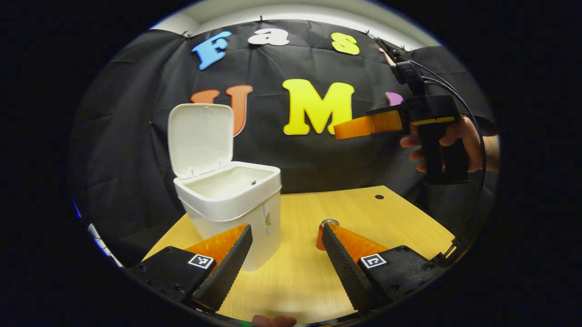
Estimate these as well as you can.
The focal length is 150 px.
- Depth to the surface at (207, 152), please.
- approximately 316 mm
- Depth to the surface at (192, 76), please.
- approximately 486 mm
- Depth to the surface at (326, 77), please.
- approximately 546 mm
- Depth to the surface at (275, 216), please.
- approximately 306 mm
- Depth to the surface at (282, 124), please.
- approximately 585 mm
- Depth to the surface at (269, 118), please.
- approximately 577 mm
